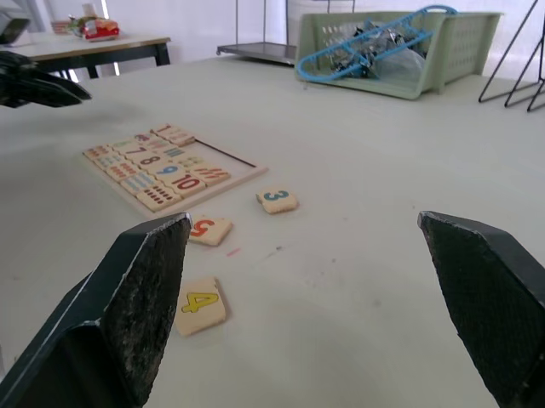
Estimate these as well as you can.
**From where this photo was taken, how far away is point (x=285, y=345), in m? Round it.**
About 0.17 meters

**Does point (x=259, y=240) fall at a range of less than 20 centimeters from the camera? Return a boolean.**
False

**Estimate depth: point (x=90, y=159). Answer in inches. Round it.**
About 15 inches

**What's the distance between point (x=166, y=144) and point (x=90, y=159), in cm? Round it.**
About 8 centimeters

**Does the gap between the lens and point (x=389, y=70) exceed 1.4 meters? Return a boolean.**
False

